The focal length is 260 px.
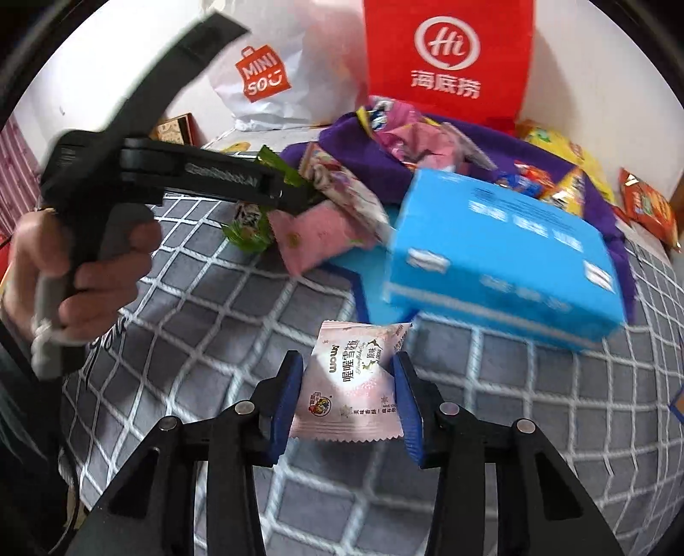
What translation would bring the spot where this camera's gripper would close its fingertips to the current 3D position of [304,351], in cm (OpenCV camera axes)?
(-2.7, 0.0, 2.5)

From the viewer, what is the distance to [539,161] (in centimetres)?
25.8

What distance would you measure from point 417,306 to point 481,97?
0.316 metres

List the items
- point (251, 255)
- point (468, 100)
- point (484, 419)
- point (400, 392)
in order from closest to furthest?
point (400, 392), point (484, 419), point (251, 255), point (468, 100)

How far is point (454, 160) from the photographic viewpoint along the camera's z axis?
19.1 centimetres

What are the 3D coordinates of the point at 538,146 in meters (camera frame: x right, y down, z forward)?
(0.273, -0.205, 0.259)

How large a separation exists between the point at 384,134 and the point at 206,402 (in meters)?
0.282

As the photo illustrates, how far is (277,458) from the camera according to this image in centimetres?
6.8

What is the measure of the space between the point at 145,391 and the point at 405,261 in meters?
0.192

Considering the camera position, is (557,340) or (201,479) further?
(557,340)

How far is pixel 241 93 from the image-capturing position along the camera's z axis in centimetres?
32.3

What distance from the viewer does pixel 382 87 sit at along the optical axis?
30.2 centimetres

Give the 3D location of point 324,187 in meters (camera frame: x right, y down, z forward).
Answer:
(-0.018, -0.081, 0.196)

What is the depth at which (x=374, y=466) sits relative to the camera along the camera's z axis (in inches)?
4.27

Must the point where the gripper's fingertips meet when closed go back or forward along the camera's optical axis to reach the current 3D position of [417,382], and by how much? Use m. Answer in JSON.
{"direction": "back", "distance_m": 0.037}

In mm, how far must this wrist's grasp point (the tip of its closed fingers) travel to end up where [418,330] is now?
53

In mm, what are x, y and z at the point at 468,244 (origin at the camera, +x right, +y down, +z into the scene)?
(61, -24, 122)

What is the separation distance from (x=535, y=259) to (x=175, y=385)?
224 mm

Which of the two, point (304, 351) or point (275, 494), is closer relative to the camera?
point (275, 494)

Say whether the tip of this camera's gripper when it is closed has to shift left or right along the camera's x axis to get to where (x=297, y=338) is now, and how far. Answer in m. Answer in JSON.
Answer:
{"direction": "left", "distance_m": 0.031}

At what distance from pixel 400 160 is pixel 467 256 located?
0.536 ft

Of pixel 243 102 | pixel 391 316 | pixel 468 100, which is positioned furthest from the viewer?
pixel 243 102

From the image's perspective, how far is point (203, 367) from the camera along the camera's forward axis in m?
0.144

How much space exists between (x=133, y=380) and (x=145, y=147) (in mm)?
163

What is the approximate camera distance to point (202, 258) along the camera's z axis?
0.205 meters

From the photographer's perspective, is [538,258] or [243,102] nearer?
[538,258]

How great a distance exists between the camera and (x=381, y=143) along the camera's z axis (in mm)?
246
